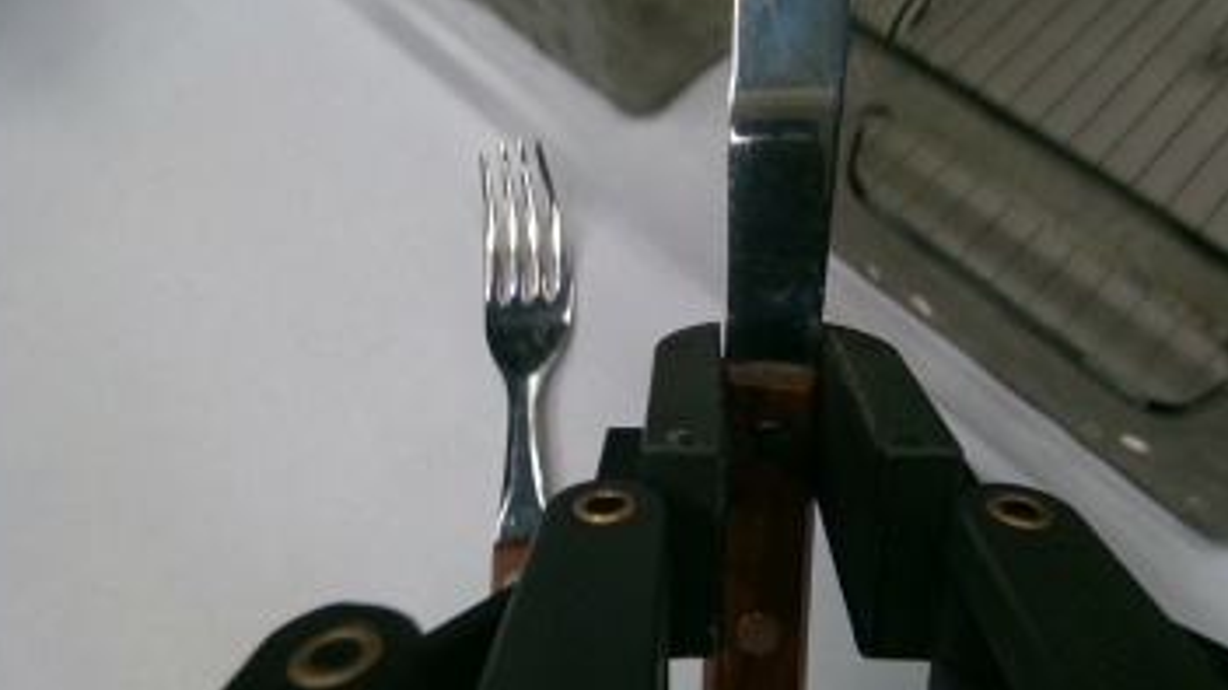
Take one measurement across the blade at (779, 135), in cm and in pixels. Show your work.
Actual size: about 1.1 cm
Edges: (733, 134), (834, 137)
Size in pixels = sqrt((834 - 733)^2 + (137 - 134)^2) = 101 px
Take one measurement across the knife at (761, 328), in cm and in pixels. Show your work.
Actual size: about 1.1 cm
Edges: (726, 327), (820, 330)
Size in pixels = sqrt((820 - 726)^2 + (330 - 327)^2) = 94 px
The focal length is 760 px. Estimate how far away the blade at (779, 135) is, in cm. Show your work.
Depth = focal length * actual size / size in pixels = 760 * 1.1 / 101 = 8.3 cm
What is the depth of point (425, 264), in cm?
21.4
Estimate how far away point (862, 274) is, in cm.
20.1
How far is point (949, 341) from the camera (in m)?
0.191
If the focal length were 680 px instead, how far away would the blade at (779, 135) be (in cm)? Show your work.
Depth = focal length * actual size / size in pixels = 680 * 1.1 / 101 = 7.4 cm
